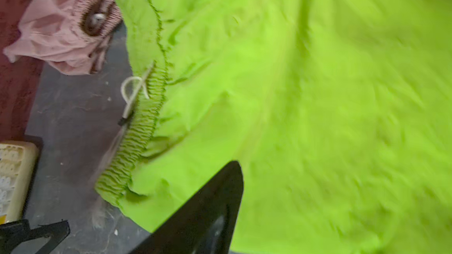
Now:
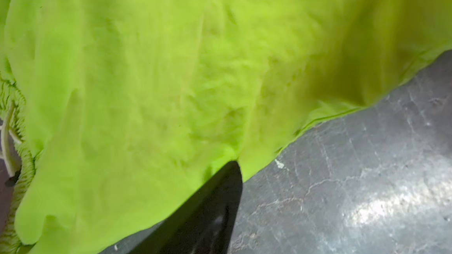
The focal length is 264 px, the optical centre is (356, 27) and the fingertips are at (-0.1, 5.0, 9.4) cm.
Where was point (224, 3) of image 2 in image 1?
[401, 125]
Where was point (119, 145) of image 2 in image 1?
[277, 178]
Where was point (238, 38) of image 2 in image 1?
[402, 155]
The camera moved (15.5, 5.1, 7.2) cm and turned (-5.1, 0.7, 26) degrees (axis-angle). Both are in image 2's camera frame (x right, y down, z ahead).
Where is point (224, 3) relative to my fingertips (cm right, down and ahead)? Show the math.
Same point in image 1: (401, 125)
Lens distortion: small
With the camera's turn undone = (401, 125) rotated by (5.1, -0.7, -26) degrees = (429, 72)
Shift in x = 429 - 224 = 205 px
Pixels from centre = 429 - 356 = 73 px
Depth = (focal length * move right - pixels from centre * move ahead) / shift = (264 * 15.5 - 73 * 7.2) / 205 = (4092 - 525.6) / 205 = 3566.4 / 205 = 17.4 cm
Right of the camera = (x - centre x) * depth / focal length = (224 - 356) * 17.4 / 264 = -8.7 cm
Down from the camera = (y - centre y) * depth / focal length = (3 - 27) * 17.4 / 264 = -1.6 cm
From the fingertips = (right, down, depth) - fingertips = (-8.7, -1.6, 17.4) - (-0.1, 5.0, 9.4) = (-8.6, -6.6, 8.0) cm
Is that point where the fingertips would close? no
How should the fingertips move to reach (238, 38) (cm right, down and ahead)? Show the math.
Same point in image 1: (402, 155)
Lens distortion: small
With the camera's turn undone = (402, 155) rotated by (5.1, -0.7, -26) degrees = (442, 97)
Shift in x = 442 - 238 = 204 px
Pixels from centre = 442 - 356 = 86 px
Depth = (focal length * move right - pixels from centre * move ahead) / shift = (264 * 15.5 - 86 * 7.2) / 204 = (4092 - 619.2) / 204 = 3472.8 / 204 = 17.0 cm
Right of the camera = (x - centre x) * depth / focal length = (238 - 356) * 17.0 / 264 = -7.6 cm
Down from the camera = (y - centre y) * depth / focal length = (38 - 27) * 17.0 / 264 = 0.7 cm
From the fingertips = (right, down, depth) - fingertips = (-7.6, 0.7, 17.0) - (-0.1, 5.0, 9.4) = (-7.5, -4.3, 7.6) cm
Is that point where the fingertips would close? no
